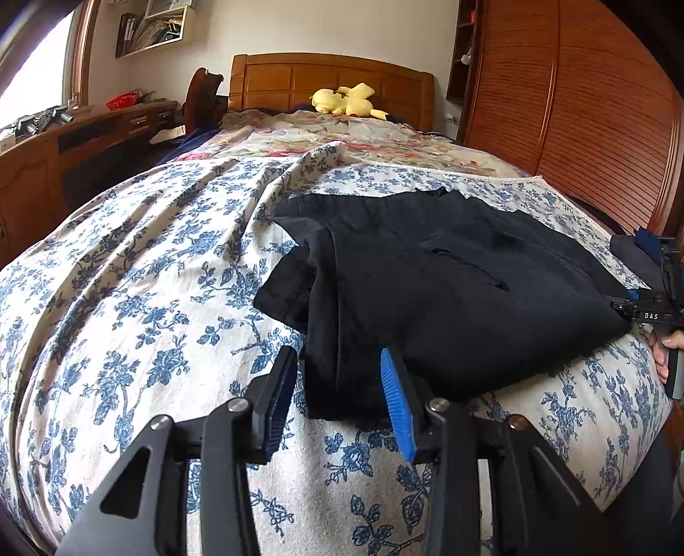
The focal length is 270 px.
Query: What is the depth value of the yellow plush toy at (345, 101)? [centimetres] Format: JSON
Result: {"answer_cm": 141.9}
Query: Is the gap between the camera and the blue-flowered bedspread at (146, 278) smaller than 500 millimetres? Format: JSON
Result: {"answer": true}
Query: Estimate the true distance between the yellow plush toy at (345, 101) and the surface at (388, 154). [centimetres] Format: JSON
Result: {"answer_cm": 89.8}
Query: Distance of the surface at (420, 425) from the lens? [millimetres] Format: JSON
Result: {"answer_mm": 68}
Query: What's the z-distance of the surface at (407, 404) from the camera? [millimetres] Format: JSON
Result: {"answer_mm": 75}
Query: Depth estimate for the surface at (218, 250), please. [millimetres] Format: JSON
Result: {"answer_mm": 251}
